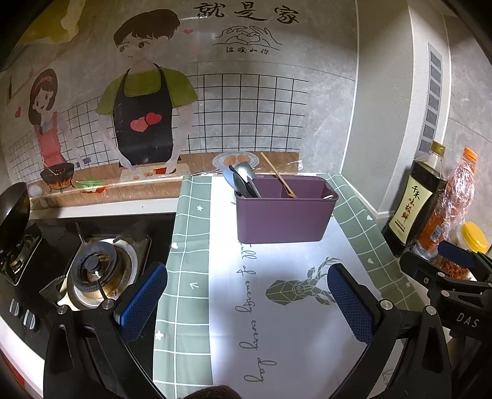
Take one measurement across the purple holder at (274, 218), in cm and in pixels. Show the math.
Real size ≈ 13.5 cm
Edges: (286, 175), (288, 242)
Size in the image = sqrt((288 - 286)^2 + (242 - 175)^2) = 67 px
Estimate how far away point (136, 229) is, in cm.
32.2
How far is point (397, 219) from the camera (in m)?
0.323
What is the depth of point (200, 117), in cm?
39.0
